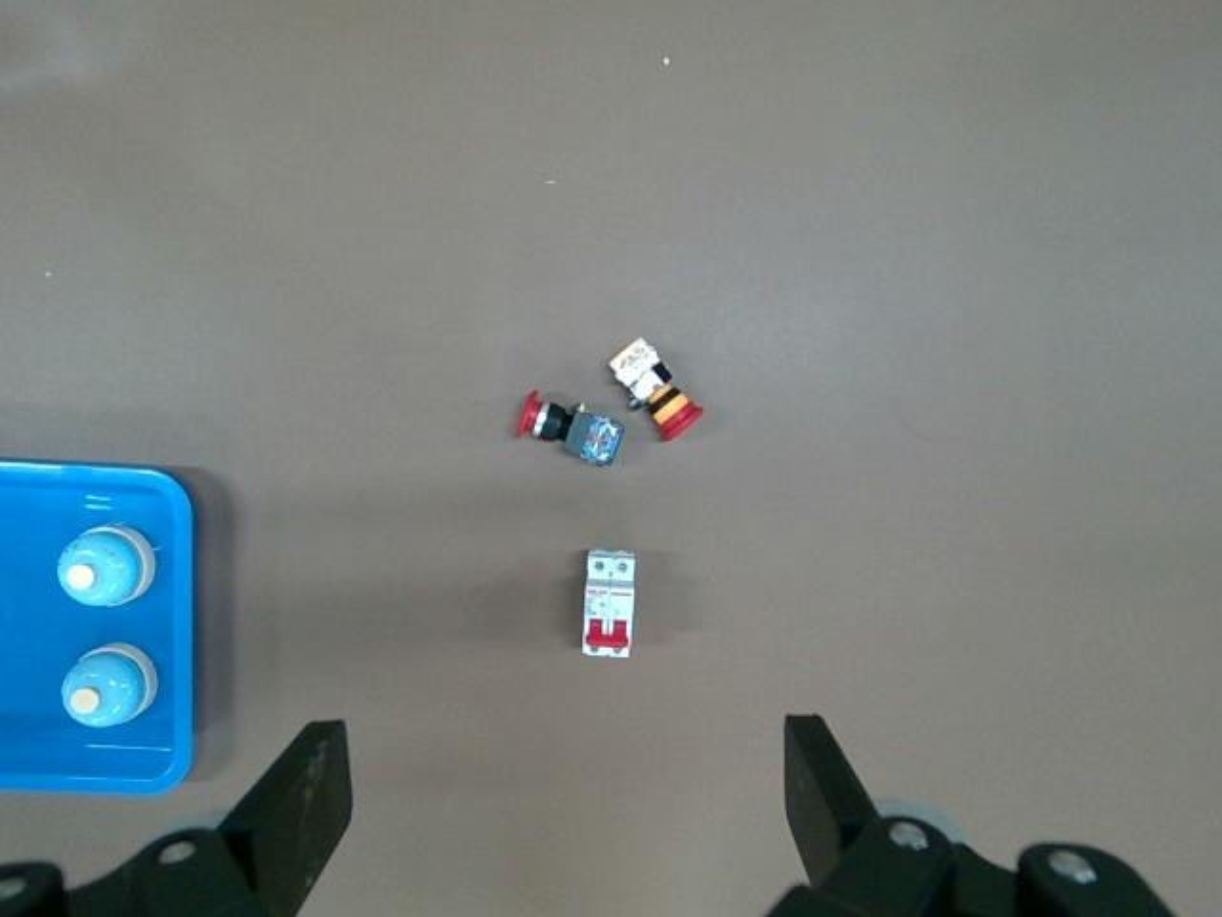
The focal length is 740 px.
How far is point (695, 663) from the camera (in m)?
0.61
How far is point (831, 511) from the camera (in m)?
0.60
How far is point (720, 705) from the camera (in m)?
0.61
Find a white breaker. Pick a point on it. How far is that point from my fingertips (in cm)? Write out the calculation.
Where the fingertips would meet: at (566, 730), depth ≈ 16.4 cm
White breaker: at (611, 604), depth ≈ 53.7 cm
Forward = object depth − fingertip depth = 53.7 − 16.4 = 37.3 cm
Right of the fingertips ≈ 0.8 cm
Down from the fingertips ≈ 4.4 cm
Distance = √(forward² + right² + down²) = √(37.3² + 0.8² + 4.4²) = 37.6 cm
